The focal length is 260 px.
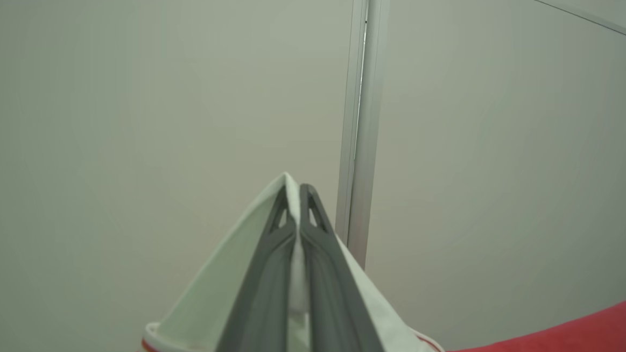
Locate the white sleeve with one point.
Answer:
(213, 295)

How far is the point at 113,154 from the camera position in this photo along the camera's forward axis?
38.6 centimetres

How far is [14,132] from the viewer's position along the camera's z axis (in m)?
0.340

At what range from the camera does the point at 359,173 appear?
0.519m

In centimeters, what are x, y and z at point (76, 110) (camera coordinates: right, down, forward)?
(-34.5, -9.7, 36.1)

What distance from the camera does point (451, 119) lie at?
0.550m

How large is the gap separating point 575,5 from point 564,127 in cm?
28.7

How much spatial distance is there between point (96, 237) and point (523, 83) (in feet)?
2.882

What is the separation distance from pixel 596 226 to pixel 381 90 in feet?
2.378

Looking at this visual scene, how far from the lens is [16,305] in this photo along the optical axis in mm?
348

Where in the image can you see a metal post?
[361, 124]

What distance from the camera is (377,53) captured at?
1.640ft

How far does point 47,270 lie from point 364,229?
1.726 feet

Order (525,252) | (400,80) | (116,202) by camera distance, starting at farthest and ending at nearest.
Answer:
(525,252), (400,80), (116,202)

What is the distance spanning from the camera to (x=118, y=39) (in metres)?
0.366

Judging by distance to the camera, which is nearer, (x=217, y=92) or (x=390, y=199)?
(x=217, y=92)

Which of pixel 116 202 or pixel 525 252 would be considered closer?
pixel 116 202

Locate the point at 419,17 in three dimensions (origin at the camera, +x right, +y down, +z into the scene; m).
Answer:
(0.205, -0.308, 0.509)

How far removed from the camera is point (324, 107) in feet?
1.600
